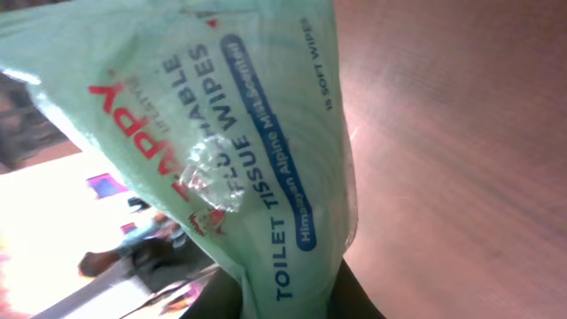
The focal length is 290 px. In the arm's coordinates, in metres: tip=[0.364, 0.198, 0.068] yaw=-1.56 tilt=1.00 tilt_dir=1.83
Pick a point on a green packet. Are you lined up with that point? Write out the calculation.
Green packet: pixel (191, 82)
Where the gripper would land if lowered vertically: (427, 179)
Error right in the picture: about -0.024 m
Error up in the picture: about 0.056 m
Picture right, in the arm's axes = (cos(yaw), sin(yaw)) = (cos(-1.56), sin(-1.56)) = (0.011, -1.000)
Picture up, in the arm's axes = (-sin(yaw), cos(yaw)) = (1.000, 0.011)
Move = error right * picture right + error up * picture up = -0.024 * (0.011, -1.000) + 0.056 * (1.000, 0.011) = (0.056, 0.025) m
New position = tip + move = (0.364, 0.198) + (0.056, 0.025) = (0.420, 0.223) m
Distance to move = sqrt(0.056^2 + 0.025^2) = 0.061 m
Lined up (within 0.02 m)? 0.061 >= 0.02, so no
